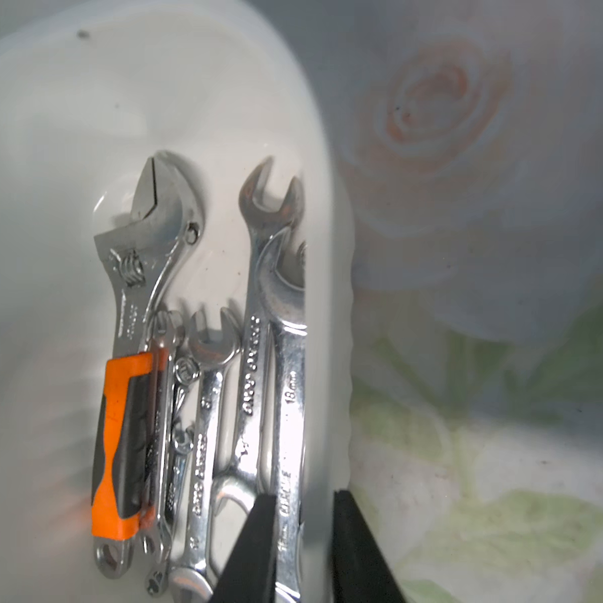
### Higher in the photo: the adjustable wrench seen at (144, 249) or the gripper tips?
The adjustable wrench seen at (144, 249).

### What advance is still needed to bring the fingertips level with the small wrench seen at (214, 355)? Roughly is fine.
0.07 m.

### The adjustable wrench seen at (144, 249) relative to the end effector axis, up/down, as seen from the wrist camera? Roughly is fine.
Up by 0.04 m.

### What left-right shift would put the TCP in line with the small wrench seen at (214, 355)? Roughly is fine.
Left by 0.04 m.

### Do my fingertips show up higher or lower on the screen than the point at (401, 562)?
Higher.

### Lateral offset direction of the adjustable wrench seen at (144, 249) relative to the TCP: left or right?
Left.

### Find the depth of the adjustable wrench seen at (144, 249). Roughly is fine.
0.16 m.

